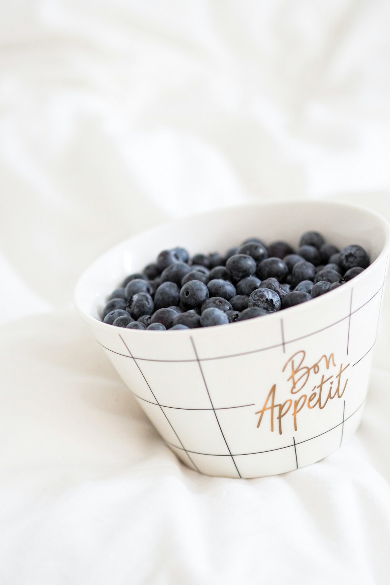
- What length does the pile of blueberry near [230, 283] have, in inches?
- About 4.7 inches
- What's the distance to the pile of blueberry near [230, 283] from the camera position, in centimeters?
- About 33.4 centimeters
